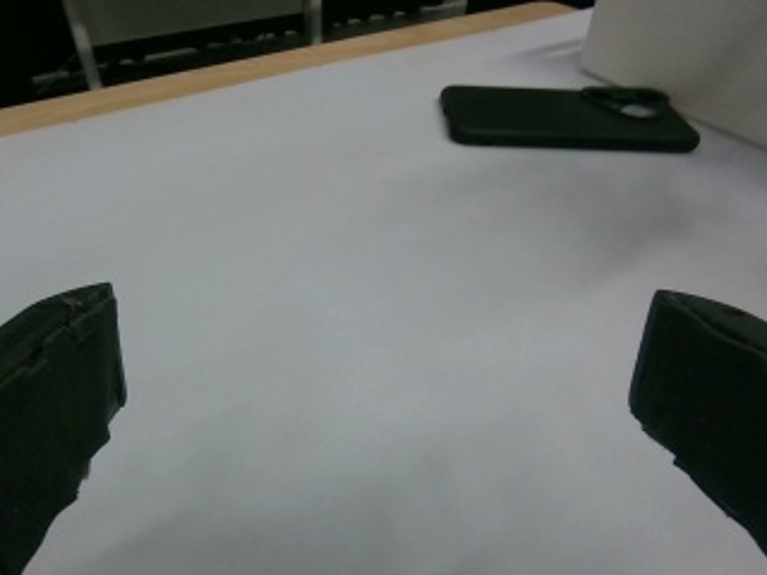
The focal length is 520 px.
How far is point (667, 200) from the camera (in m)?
0.300
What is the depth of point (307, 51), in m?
0.518
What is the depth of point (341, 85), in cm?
40.9
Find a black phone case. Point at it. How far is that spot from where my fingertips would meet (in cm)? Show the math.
Where the fingertips would meet: pixel (372, 322), depth ≈ 11.4 cm
Black phone case: pixel (571, 116), depth ≈ 35.4 cm
Forward = object depth - fingertip depth = 35.4 - 11.4 = 24.0 cm
Right of the fingertips ≈ 15.7 cm
Down from the fingertips ≈ -12.5 cm
Total distance = √(forward² + right² + down²) = √(24.0² + 15.7² + (-12.5)²) = 31.3 cm
